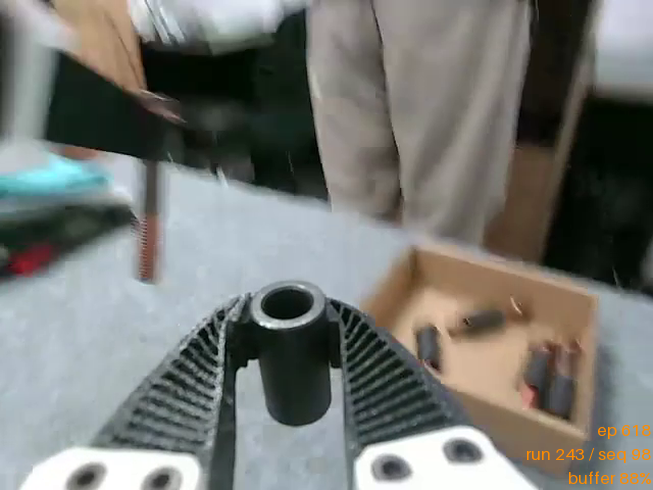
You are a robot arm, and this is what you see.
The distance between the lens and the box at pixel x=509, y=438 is 28 cm.
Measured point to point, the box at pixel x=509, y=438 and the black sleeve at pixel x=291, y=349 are 22 cm apart.
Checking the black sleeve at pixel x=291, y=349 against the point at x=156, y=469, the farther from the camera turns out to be the black sleeve at pixel x=291, y=349.
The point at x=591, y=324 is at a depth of 34 cm.
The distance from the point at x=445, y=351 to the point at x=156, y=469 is 32 cm.
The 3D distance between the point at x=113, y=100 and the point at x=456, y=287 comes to 34 cm.
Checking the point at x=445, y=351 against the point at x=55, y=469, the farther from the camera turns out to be the point at x=445, y=351.
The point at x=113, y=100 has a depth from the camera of 16 cm.
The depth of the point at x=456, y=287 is 42 cm.
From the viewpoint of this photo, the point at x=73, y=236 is 50 cm away.
